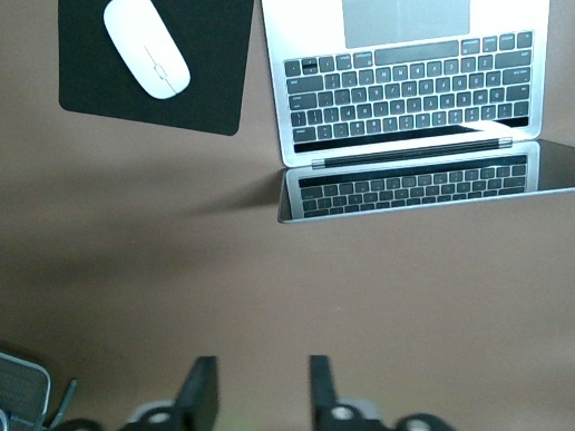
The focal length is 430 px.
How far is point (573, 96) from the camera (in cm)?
49.2
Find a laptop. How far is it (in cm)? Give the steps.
Location: (409, 56)
Edge pixels: (272, 74), (547, 42)
Size in the image = sqrt((547 - 272)^2 + (74 - 42)^2) = 277 px
Physical size ≈ 30.2 cm
Distance from the camera = focal length * physical size / size in the image = 430 * 30.2 / 277 = 46.9 cm
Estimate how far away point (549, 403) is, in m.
0.632
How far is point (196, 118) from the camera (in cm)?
49.8
